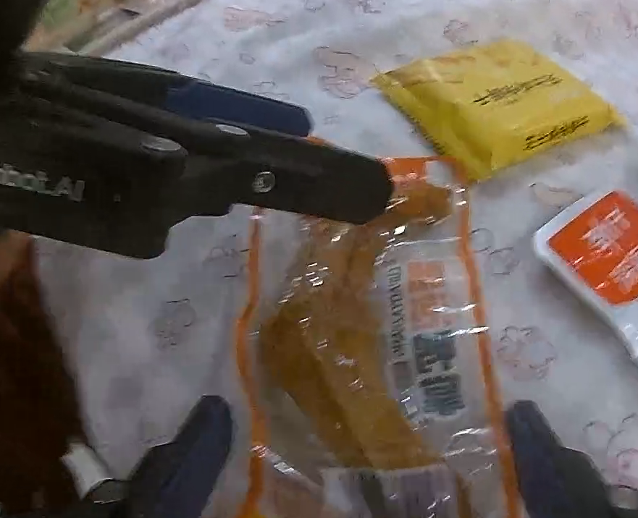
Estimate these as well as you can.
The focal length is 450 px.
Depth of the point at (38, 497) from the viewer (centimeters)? ~11.0 cm
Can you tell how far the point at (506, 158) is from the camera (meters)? ~0.158 m
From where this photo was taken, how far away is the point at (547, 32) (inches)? ~8.6 in
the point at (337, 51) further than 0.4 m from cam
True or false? false
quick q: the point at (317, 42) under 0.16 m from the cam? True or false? false
